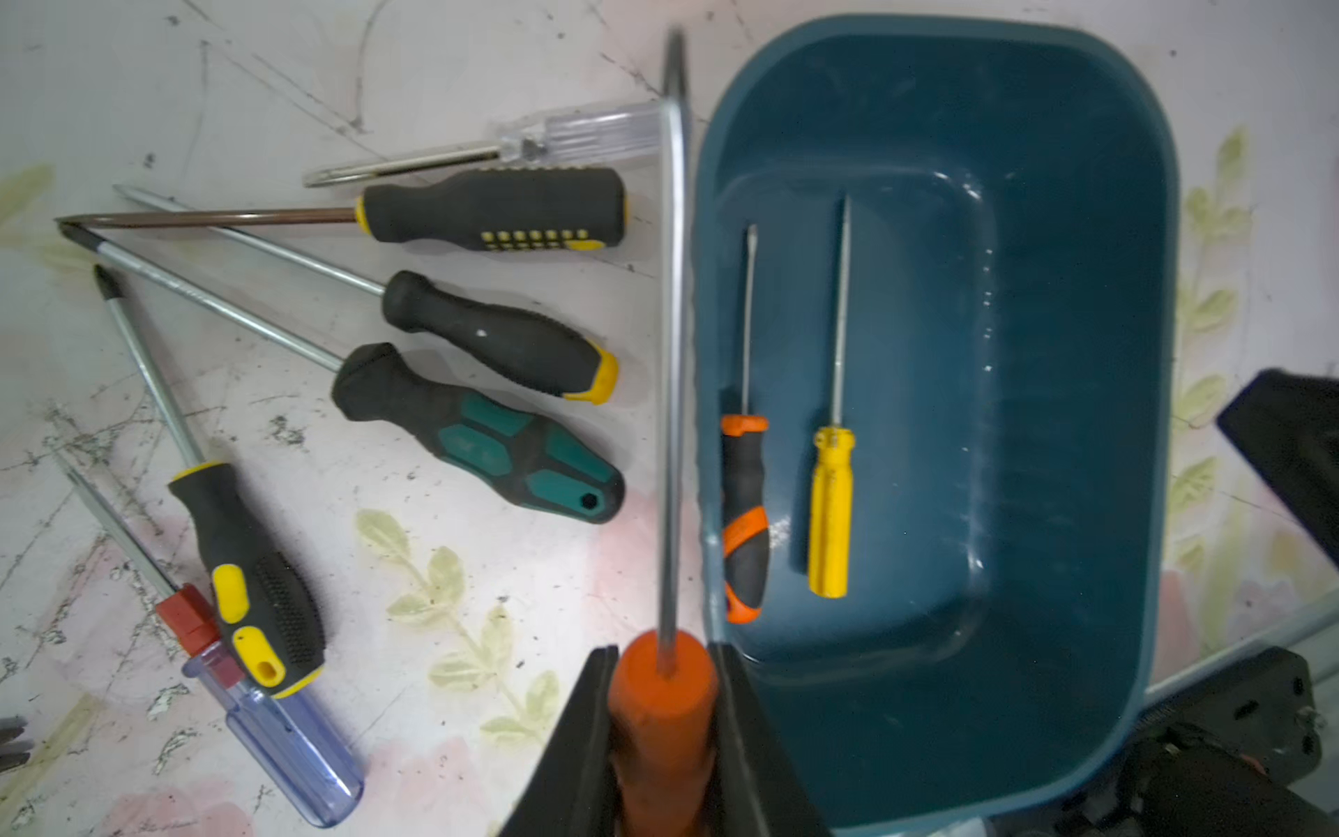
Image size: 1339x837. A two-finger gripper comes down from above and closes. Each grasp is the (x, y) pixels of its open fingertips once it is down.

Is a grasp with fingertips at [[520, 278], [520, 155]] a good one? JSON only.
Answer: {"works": true}

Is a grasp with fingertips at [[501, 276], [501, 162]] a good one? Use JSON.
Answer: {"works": true}

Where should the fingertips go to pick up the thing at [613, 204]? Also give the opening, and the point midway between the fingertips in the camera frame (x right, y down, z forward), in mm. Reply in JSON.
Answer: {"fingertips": [[494, 151], [505, 285]], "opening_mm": 47, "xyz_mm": [-62, -68, 180]}

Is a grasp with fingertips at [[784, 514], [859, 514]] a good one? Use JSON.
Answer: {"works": true}

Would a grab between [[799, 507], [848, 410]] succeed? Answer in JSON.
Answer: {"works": false, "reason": "slips"}

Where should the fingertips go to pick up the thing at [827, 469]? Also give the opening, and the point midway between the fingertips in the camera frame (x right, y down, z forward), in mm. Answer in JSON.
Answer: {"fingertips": [[779, 485], [868, 434]], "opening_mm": 46, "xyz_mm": [71, 20, 207]}

